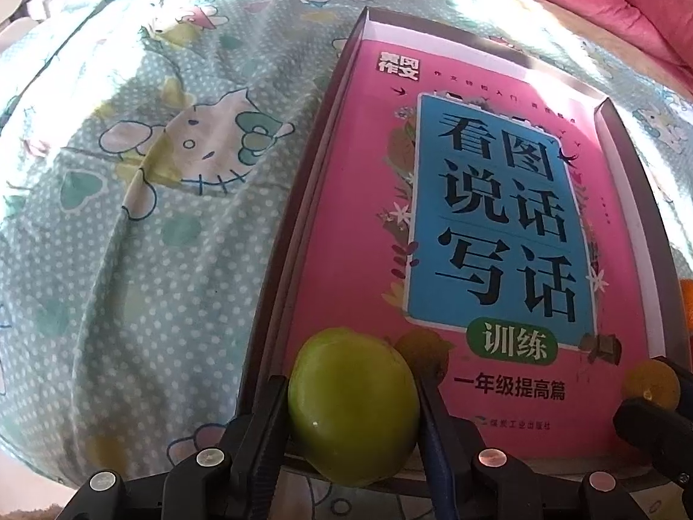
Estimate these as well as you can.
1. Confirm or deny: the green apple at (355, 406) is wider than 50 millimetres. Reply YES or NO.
NO
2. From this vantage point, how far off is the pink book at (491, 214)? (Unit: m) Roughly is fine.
Roughly 0.19 metres
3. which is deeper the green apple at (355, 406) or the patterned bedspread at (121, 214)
The patterned bedspread
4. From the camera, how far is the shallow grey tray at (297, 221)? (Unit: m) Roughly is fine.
Roughly 0.16 metres
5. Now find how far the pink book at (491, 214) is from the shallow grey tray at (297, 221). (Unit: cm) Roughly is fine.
Roughly 10 centimetres
